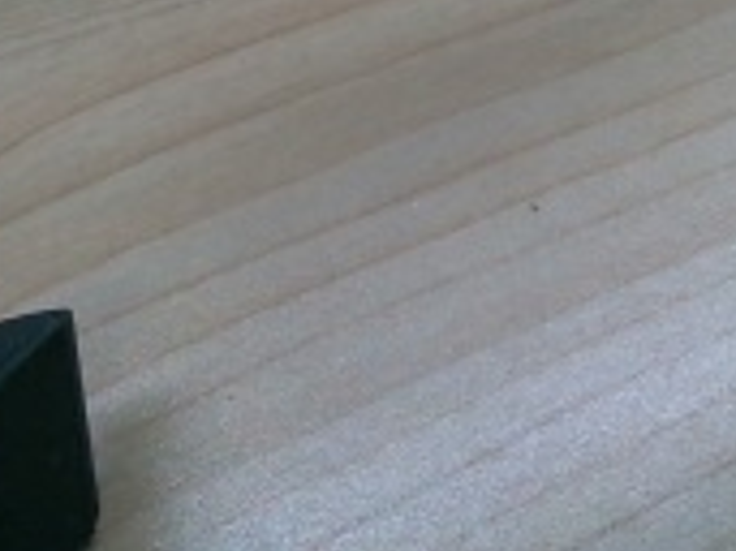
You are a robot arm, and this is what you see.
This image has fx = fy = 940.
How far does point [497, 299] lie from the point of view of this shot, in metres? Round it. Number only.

0.14

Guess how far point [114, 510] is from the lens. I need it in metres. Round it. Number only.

0.13

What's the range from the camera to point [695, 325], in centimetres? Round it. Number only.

13

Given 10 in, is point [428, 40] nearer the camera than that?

Yep

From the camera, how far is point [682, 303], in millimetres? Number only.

137

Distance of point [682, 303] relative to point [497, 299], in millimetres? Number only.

28

